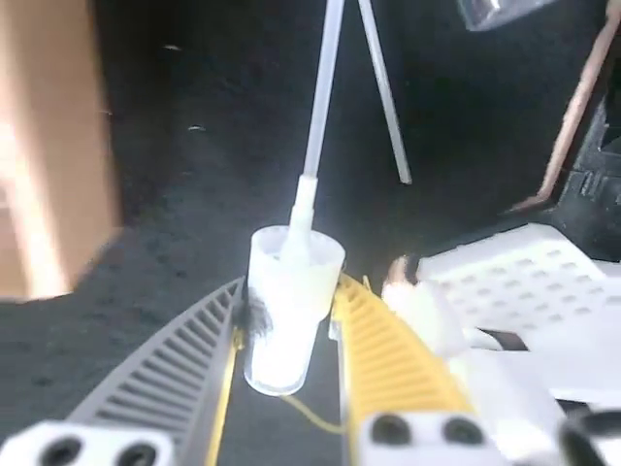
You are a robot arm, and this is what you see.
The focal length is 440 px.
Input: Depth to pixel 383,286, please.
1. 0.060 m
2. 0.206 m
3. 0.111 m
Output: 2. 0.206 m
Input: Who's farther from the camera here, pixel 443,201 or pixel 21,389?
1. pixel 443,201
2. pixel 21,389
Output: 2. pixel 21,389
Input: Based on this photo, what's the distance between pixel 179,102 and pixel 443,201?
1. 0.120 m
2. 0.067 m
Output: 1. 0.120 m
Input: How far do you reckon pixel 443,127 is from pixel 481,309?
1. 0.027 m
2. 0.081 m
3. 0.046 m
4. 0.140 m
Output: 2. 0.081 m
